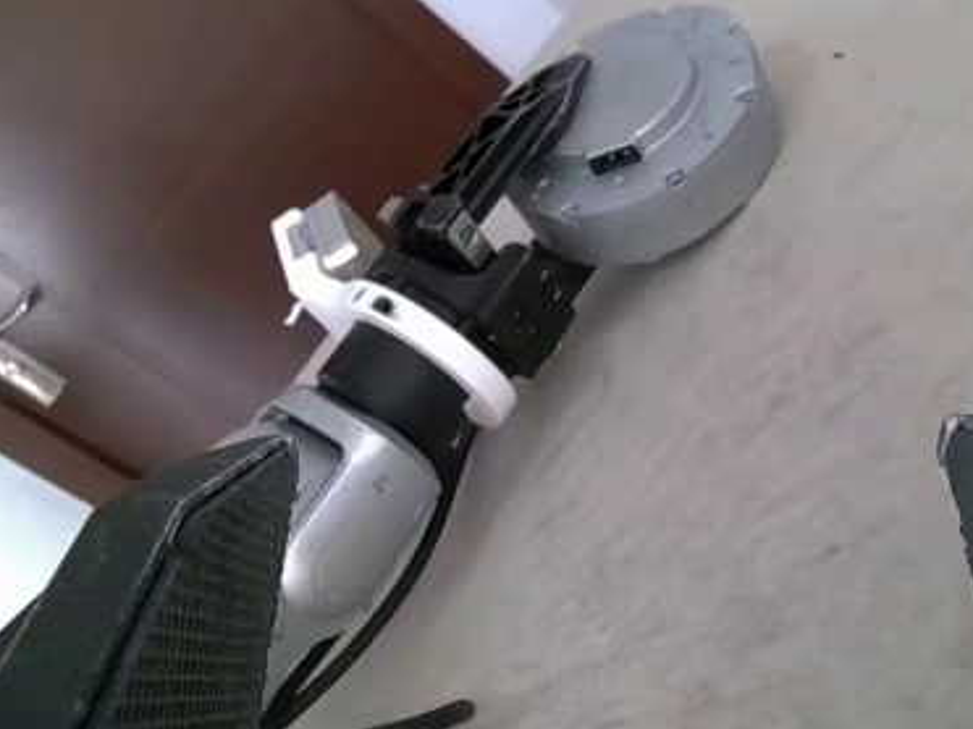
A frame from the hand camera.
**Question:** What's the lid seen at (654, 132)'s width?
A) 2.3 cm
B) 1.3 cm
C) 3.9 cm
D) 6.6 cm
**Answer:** D) 6.6 cm

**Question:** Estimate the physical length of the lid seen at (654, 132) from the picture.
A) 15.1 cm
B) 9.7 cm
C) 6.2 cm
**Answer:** B) 9.7 cm

